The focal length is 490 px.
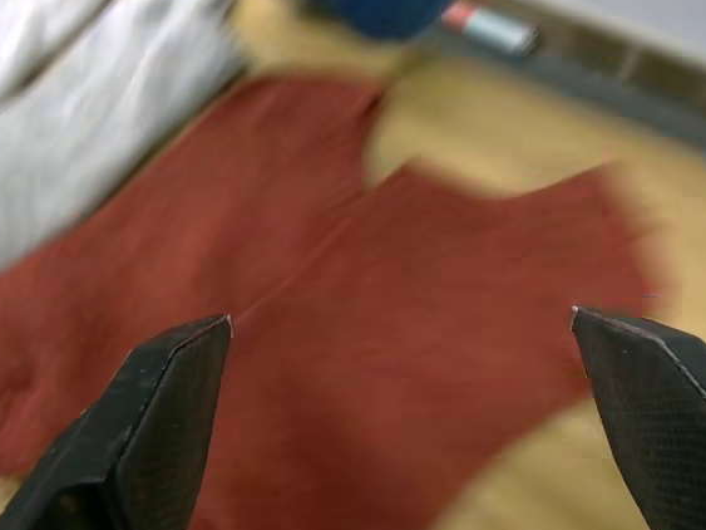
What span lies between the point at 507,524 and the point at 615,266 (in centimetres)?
7.8

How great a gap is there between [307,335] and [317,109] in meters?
0.09

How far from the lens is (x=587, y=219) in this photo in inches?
5.92

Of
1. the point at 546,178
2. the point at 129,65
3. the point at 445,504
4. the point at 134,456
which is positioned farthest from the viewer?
the point at 129,65

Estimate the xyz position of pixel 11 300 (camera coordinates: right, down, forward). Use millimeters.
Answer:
(-118, 12, 168)

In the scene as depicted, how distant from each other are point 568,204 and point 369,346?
7.8cm

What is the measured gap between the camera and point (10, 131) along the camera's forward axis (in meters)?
0.21

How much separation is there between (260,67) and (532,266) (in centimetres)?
14.3

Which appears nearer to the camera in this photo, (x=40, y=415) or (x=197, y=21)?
(x=40, y=415)

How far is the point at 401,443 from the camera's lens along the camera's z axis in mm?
131

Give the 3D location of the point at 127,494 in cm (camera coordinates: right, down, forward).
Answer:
(-2.7, 2.8, 5.9)

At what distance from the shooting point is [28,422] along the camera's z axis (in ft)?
0.49

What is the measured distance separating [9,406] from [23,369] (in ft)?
0.04

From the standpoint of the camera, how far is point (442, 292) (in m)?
0.15

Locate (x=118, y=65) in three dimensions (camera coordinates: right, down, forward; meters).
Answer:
(-0.106, -0.089, 0.221)

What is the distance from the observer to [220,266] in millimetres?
166

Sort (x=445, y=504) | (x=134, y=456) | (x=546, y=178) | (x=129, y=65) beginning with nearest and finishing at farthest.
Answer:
(x=134, y=456) < (x=445, y=504) < (x=546, y=178) < (x=129, y=65)

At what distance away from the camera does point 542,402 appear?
0.13 meters

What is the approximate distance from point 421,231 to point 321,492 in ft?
0.28

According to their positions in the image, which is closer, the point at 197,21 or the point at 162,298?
the point at 162,298

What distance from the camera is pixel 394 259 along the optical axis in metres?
0.16

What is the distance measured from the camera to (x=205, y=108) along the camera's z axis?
0.21m
